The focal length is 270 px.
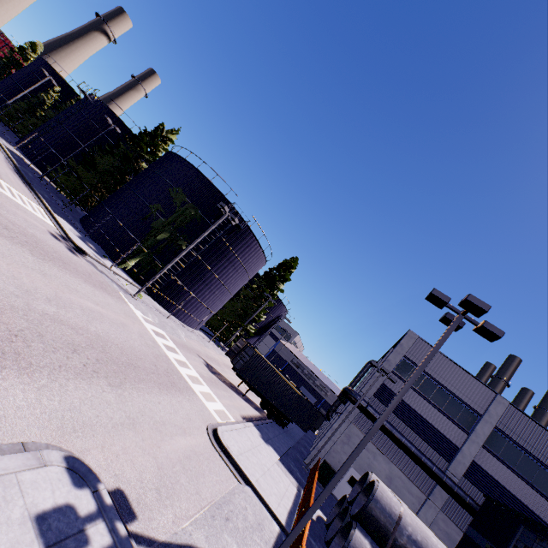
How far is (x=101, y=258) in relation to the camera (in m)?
22.2

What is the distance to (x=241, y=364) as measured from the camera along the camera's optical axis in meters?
23.9

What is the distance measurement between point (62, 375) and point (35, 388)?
1169mm

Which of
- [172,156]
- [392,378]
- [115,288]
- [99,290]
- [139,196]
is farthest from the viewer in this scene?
[172,156]

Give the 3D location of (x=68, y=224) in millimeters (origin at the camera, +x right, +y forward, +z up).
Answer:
(-16640, 22141, 3978)

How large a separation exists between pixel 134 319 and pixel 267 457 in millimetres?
11354

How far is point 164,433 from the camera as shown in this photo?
31.0 ft

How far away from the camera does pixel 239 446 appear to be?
1335 cm

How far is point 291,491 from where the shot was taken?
1429 centimetres

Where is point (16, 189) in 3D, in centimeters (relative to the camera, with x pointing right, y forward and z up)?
(-1808, 1925, 593)

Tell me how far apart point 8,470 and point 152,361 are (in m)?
9.92

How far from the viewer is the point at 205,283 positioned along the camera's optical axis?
29250 mm

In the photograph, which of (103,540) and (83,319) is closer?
(103,540)

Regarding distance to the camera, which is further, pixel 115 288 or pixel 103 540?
pixel 115 288

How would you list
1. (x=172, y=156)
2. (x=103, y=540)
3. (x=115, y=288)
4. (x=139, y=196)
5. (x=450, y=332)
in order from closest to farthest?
(x=103, y=540)
(x=450, y=332)
(x=115, y=288)
(x=139, y=196)
(x=172, y=156)

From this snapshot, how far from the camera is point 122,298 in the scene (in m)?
18.7

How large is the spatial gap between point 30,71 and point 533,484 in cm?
8249

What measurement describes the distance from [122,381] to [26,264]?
257 inches

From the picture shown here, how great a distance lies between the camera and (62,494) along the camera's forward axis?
4719 mm

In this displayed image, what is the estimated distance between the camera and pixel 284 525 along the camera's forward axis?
10.5 m

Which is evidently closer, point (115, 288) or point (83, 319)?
point (83, 319)

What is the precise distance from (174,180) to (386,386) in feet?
93.2

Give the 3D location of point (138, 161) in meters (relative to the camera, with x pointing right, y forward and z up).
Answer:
(-16.95, 34.22, 14.06)
